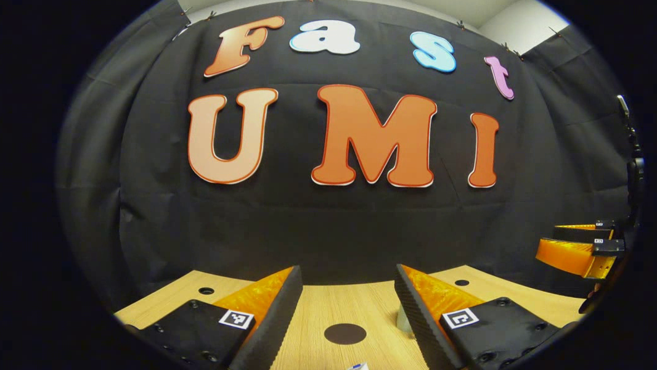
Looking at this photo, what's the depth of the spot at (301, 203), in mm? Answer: 538 mm
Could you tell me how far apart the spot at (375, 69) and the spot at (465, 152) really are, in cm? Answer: 42.0 cm
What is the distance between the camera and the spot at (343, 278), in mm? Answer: 578 mm
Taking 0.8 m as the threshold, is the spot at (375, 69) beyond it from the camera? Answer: no
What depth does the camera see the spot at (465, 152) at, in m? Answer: 0.534 m
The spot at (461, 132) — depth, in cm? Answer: 52.5 cm
